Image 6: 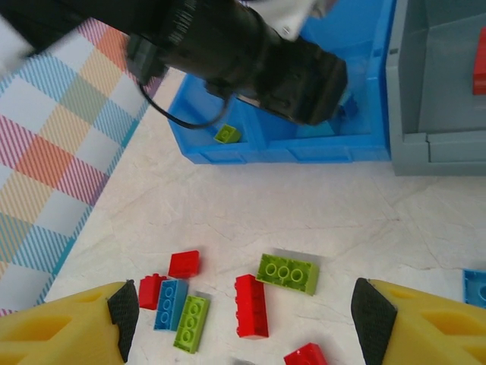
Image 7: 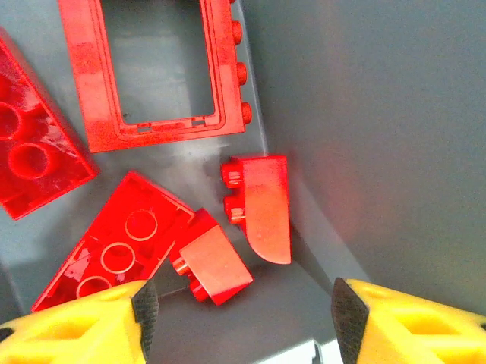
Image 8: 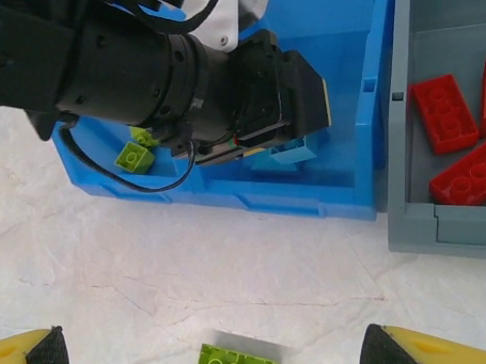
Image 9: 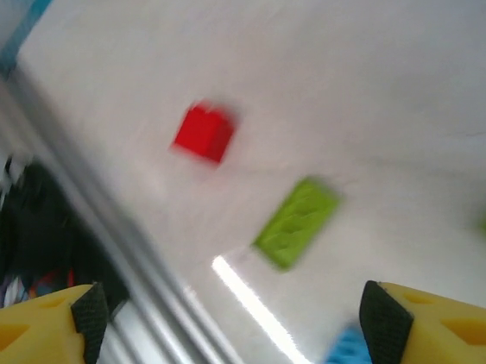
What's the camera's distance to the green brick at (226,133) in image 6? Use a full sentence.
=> The picture puts the green brick at (226,133) in image 6 at a depth of 49.4 centimetres.
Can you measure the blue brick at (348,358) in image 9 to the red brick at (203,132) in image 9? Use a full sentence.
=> Taking depth into account, the blue brick at (348,358) in image 9 and the red brick at (203,132) in image 9 are 17.8 centimetres apart.
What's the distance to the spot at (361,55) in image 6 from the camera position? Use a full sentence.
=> Measured from the camera, the spot at (361,55) in image 6 is 43.6 centimetres away.
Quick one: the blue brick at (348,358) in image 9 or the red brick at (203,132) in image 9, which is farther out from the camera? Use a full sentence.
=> Out of the red brick at (203,132) in image 9 and the blue brick at (348,358) in image 9, the one further from the camera is the red brick.
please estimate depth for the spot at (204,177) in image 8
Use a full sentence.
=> The camera sees the spot at (204,177) in image 8 at a depth of 37.1 centimetres.
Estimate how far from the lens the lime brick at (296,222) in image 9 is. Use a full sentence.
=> By my estimate, the lime brick at (296,222) in image 9 is 24.1 centimetres from the camera.
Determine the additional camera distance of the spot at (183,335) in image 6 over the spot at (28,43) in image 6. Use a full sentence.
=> The range offset of the spot at (183,335) in image 6 beyond the spot at (28,43) in image 6 is 23.5 centimetres.
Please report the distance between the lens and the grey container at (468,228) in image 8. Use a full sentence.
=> The estimated depth of the grey container at (468,228) in image 8 from the camera is 29.0 centimetres.
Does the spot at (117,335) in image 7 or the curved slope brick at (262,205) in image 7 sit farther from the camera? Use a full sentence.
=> In terms of distance to the camera, between the spot at (117,335) in image 7 and the curved slope brick at (262,205) in image 7 the larger belongs to the curved slope brick at (262,205) in image 7.
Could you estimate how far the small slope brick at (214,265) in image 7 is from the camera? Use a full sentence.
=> Looking through the camera, the small slope brick at (214,265) in image 7 is about 12.3 centimetres away.
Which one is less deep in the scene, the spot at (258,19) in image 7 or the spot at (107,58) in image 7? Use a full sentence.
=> Of the two, the spot at (258,19) in image 7 and the spot at (107,58) in image 7, the one nearest the camera is the spot at (107,58) in image 7.
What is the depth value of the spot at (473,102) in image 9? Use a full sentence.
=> The distance from the camera to the spot at (473,102) in image 9 is 22.1 centimetres.
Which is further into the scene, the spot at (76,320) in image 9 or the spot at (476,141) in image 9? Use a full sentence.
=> For the spot at (76,320) in image 9 versus the spot at (476,141) in image 9, the deeper object is the spot at (476,141) in image 9.
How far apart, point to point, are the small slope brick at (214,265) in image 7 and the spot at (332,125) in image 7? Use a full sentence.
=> The small slope brick at (214,265) in image 7 and the spot at (332,125) in image 7 sit about 7.2 centimetres from each other.
